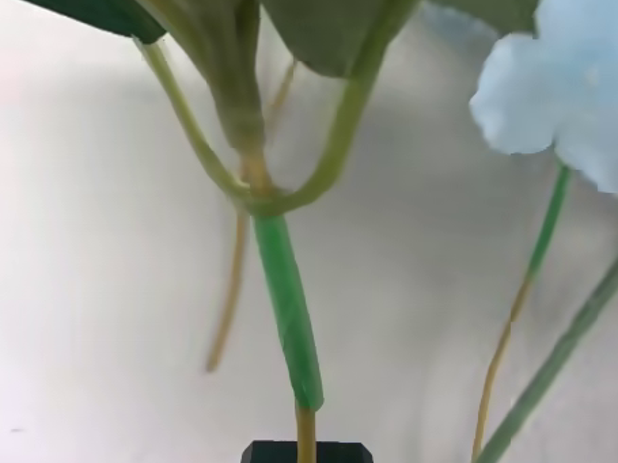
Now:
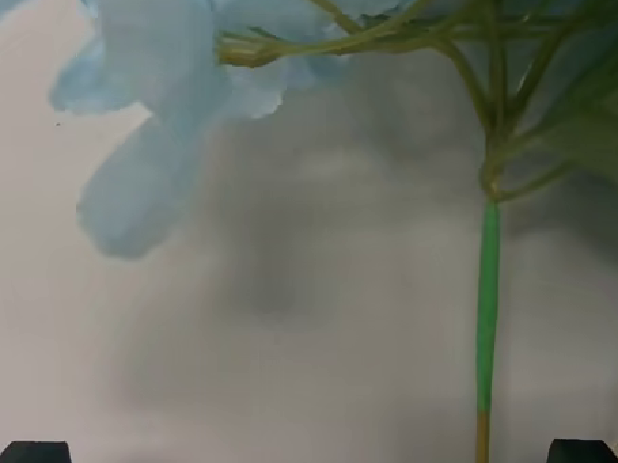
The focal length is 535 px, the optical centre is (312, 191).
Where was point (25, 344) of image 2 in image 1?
out of view
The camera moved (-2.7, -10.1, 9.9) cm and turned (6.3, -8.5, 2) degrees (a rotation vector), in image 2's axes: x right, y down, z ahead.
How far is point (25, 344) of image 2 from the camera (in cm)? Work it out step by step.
Same point in image 1: out of view, so can't triangulate
Estimated depth ≈ 13.0 cm
